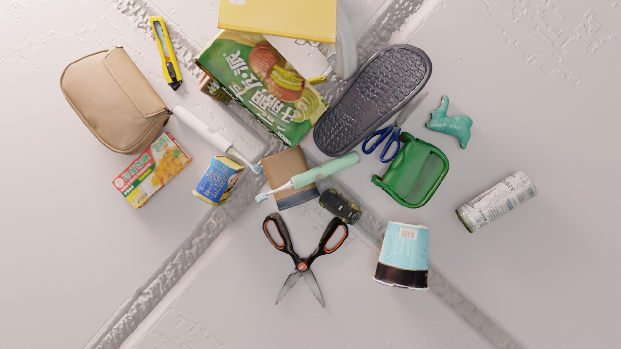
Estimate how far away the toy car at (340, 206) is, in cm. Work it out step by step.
Edge pixels: (321, 193), (358, 220)
True size across the view ≈ 9.2 cm
Apparent size = √((358 − 321)² + (220 − 193)²) = 46 px
Focal length ≈ 450 px
Distance from the camera = focal length × true size ÷ apparent size = 450 × 9.2 ÷ 46 = 90.0 cm
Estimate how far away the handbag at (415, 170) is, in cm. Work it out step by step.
Edge pixels: (430, 144), (394, 199)
True size across the view ≈ 13.1 cm
Apparent size = √((430 − 394)² + (199 − 144)²) = 66 px
Distance from the camera = focal length × true size ÷ apparent size = 450 × 13.1 ÷ 66 = 89.3 cm
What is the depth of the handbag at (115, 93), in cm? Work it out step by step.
Edge pixels: (81, 57), (149, 145)
True size across the view ≈ 21.8 cm
Apparent size = √((149 − 81)² + (145 − 57)²) = 111 px
Distance from the camera = focal length × true size ÷ apparent size = 450 × 21.8 ÷ 111 = 88.4 cm
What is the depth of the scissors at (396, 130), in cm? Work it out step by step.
Edge pixels: (365, 154), (428, 92)
True size across the view ≈ 17.3 cm
Apparent size = √((428 − 365)² + (154 − 92)²) = 88 px
Distance from the camera = focal length × true size ÷ apparent size = 450 × 17.3 ÷ 88 = 88.5 cm
